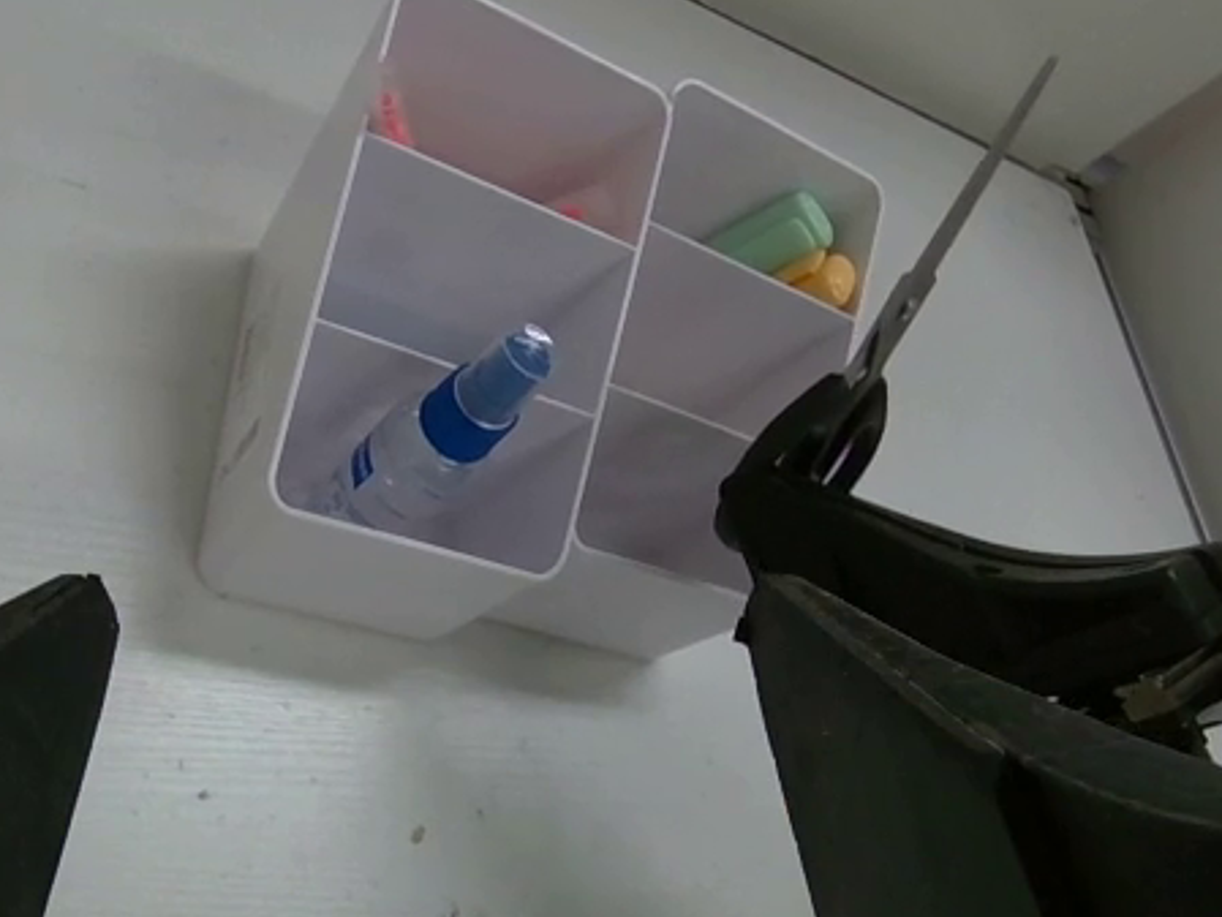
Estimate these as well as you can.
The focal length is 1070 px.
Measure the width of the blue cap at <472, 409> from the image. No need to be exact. 2 cm
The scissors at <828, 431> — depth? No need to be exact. 30 cm
